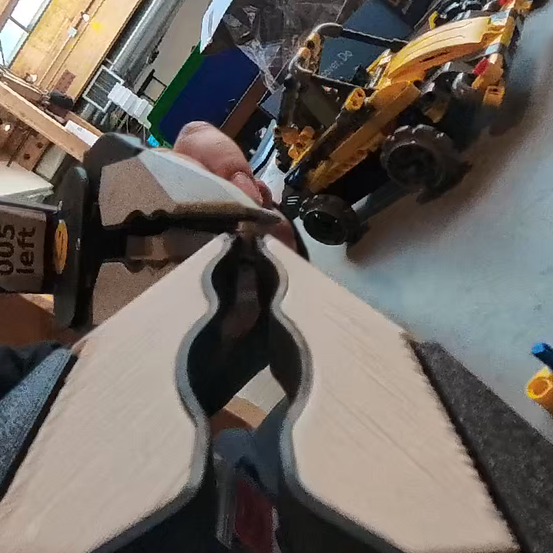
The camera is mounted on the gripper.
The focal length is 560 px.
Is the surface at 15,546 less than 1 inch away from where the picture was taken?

no

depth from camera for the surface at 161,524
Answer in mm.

approximately 66 millimeters

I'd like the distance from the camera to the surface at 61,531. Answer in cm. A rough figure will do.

approximately 6 centimeters

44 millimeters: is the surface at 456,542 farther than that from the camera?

yes

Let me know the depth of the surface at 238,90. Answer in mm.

approximately 1130 millimeters

